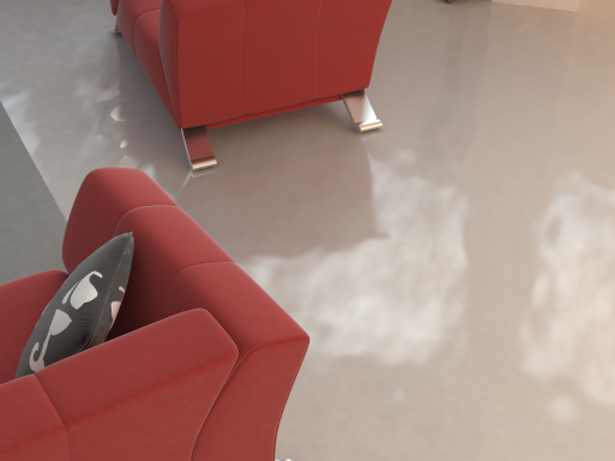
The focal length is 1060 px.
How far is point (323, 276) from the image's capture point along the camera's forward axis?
12.0 ft

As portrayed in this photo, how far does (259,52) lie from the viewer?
4.04 metres

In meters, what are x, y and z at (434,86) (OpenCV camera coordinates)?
(0.55, -0.62, 4.64)

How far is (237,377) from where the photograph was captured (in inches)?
93.7

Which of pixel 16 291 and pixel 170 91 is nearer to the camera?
pixel 16 291

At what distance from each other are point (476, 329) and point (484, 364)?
15cm

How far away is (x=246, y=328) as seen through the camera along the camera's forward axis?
238 cm

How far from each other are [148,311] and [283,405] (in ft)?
1.34

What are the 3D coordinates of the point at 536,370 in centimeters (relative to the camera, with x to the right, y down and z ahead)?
(69, 42, 331)

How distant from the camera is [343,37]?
416 cm

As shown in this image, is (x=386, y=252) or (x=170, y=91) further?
(x=170, y=91)

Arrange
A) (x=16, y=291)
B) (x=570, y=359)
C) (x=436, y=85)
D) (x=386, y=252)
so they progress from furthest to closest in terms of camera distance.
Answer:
1. (x=436, y=85)
2. (x=386, y=252)
3. (x=570, y=359)
4. (x=16, y=291)

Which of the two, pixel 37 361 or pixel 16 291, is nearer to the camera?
pixel 37 361

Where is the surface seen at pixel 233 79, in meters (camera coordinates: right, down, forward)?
(-0.29, -0.58, 4.07)

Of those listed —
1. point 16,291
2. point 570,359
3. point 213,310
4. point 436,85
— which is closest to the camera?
point 213,310

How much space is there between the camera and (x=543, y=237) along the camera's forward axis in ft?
12.5

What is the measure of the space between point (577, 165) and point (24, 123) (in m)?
2.24

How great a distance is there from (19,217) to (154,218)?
130 centimetres

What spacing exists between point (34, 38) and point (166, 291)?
2.79 meters

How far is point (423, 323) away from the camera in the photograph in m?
3.47

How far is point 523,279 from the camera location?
3.65 m

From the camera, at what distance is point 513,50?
16.1 feet

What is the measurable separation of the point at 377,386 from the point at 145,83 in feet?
6.64
